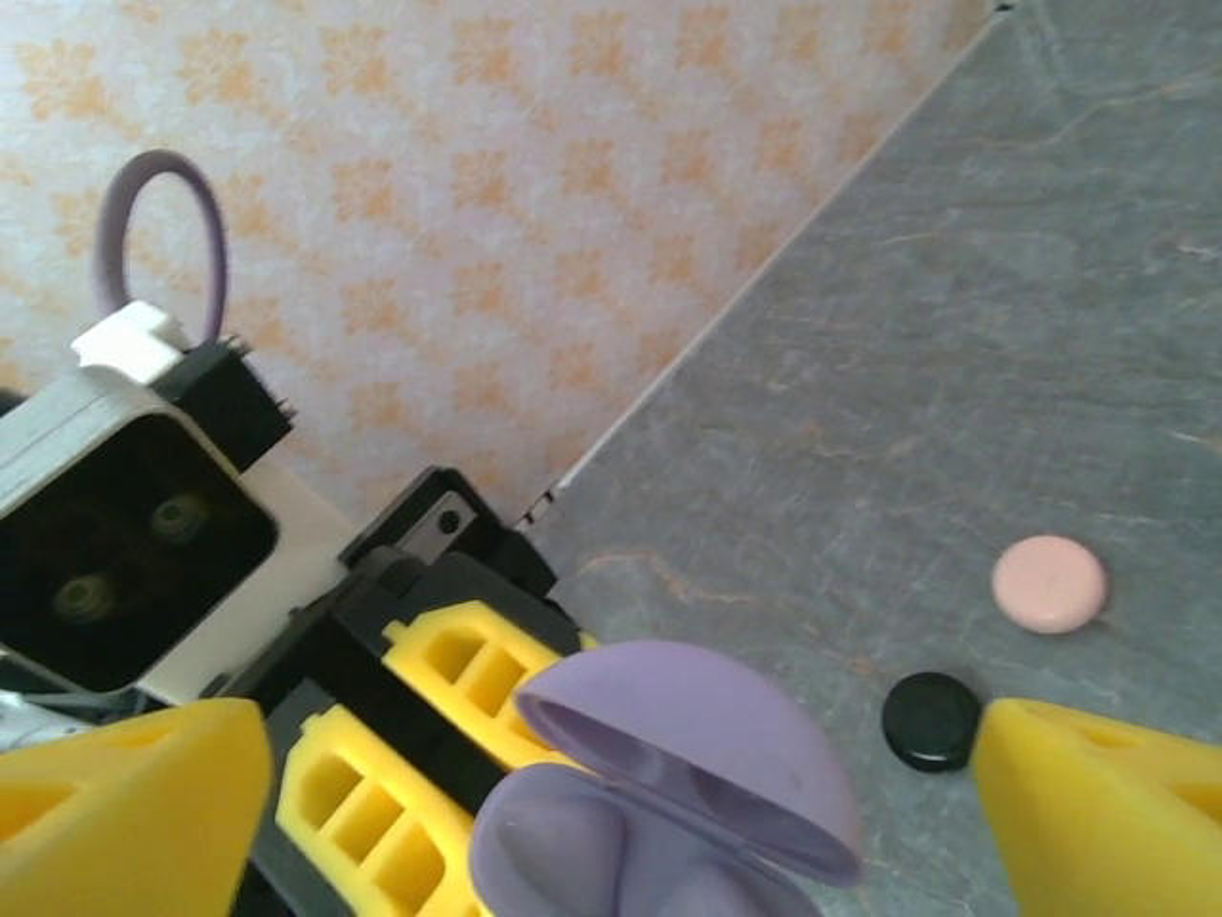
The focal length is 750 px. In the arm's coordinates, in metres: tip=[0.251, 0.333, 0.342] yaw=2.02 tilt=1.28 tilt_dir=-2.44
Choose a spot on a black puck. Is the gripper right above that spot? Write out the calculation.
Black puck: at (930, 711)
Where the gripper would land: (621, 733)
Gap right in the picture ≈ -0.051 m, after correcting for the viewing angle (in raw pixels, the point is right of the landing spot)
Gap up in the picture ≈ 0.118 m
Picture right, in the arm's axes = (cos(yaw), sin(yaw)) = (cos(2.02), sin(2.02)) = (-0.434, 0.901)
Picture up, in the arm's axes = (-sin(yaw), cos(yaw)) = (-0.901, -0.434)
Move = gap right × picture right + gap up × picture up = -0.051 × (-0.434, 0.901) + 0.118 × (-0.901, -0.434) = (-0.084, -0.097) m
Target = tip + move = (0.251, 0.333) + (-0.084, -0.097) = (0.167, 0.236) m
Length of the move = √((-0.084)² + (-0.097)²) = 0.128 m
Lined up (within 0.02 m)? 0.128 ≥ 0.02, so no
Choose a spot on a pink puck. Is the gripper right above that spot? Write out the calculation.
Pink puck: at (1051, 583)
Where the gripper would land: (621, 733)
Gap right in the picture ≈ 0.023 m
Gap up in the picture ≈ 0.159 m
Picture right, in the arm's axes = (cos(yaw), sin(yaw)) = (cos(2.02), sin(2.02)) = (-0.434, 0.901)
Picture up, in the arm's axes = (-sin(yaw), cos(yaw)) = (-0.901, -0.434)
Move = gap right × picture right + gap up × picture up = 0.023 × (-0.434, 0.901) + 0.159 × (-0.901, -0.434) = (-0.153, -0.048) m
Target = tip + move = (0.251, 0.333) + (-0.153, -0.048) = (0.098, 0.285) m
Length of the move = √((-0.153)² + (-0.048)²) = 0.160 m
Lined up (within 0.02 m)? 0.160 ≥ 0.02, so no
